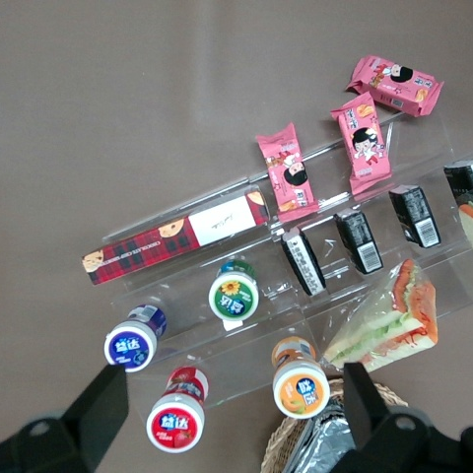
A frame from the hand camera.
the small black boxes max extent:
8 cm.
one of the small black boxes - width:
3 cm.
